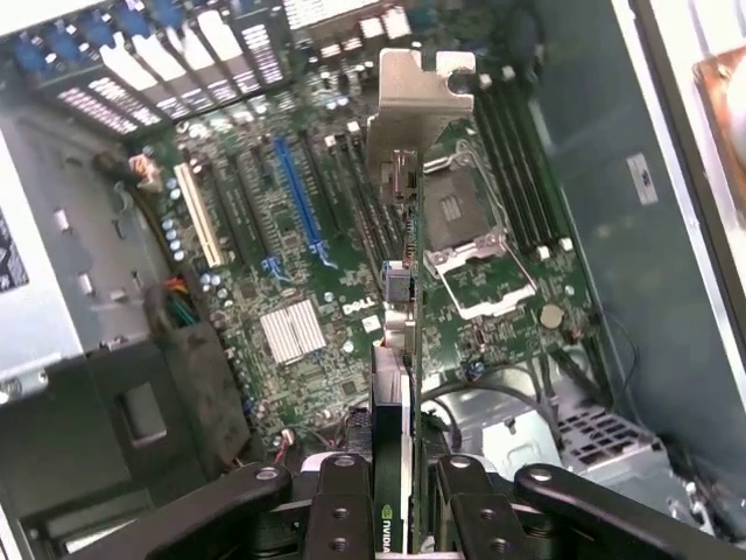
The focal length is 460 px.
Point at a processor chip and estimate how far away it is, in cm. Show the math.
Position in the image: (455, 216)
Edges: (443, 172), (460, 244)
Span in the image = √((460 − 443)² + (244 − 172)²) = 74 px
True span ≈ 6.2 cm
Depth = focal length × true span ÷ span in the image = 460 × 6.2 ÷ 74 = 38.5 cm
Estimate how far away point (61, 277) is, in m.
0.242
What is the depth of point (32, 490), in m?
0.238
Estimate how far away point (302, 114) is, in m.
0.381
